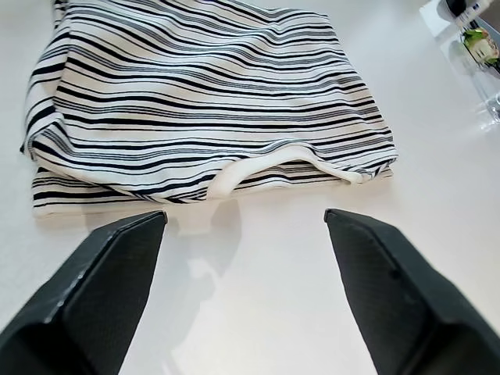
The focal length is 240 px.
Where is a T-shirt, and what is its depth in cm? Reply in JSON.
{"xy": [203, 101], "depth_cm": 20.9}
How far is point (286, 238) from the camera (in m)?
0.196
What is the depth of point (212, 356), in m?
0.150
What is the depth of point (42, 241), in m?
0.138
